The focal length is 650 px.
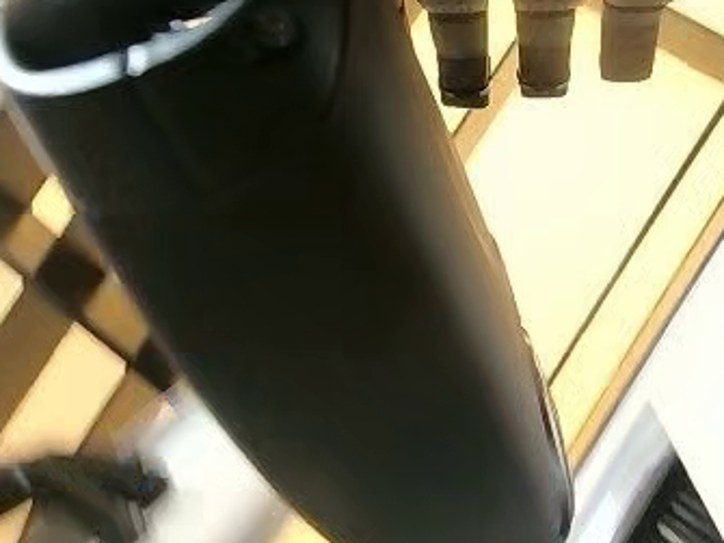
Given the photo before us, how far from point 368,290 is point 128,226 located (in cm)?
2.4

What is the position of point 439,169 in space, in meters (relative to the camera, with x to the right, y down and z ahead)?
(0.009, -0.011, 0.073)

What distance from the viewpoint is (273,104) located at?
0.058 m

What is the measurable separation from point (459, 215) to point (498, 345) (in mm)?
20

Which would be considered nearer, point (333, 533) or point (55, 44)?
point (55, 44)

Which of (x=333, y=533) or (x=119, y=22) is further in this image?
(x=333, y=533)

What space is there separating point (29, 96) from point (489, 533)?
8.6cm

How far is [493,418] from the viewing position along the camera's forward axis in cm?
8.9

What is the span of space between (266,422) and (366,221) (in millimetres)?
30

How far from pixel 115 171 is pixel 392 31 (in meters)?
0.029

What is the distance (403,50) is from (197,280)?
31 mm

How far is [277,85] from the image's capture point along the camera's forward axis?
0.057 m

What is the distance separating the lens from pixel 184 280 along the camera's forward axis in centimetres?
6.8

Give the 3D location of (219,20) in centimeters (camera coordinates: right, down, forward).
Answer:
(-1.1, -2.1, 5.4)

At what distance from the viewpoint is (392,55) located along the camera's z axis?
0.064m

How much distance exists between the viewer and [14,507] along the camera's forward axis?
0.891 feet

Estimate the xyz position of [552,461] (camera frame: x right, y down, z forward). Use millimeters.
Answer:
(31, 31, 107)

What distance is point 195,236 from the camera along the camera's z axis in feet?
0.213

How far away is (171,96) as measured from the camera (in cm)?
5.7

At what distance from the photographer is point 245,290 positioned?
0.068 m
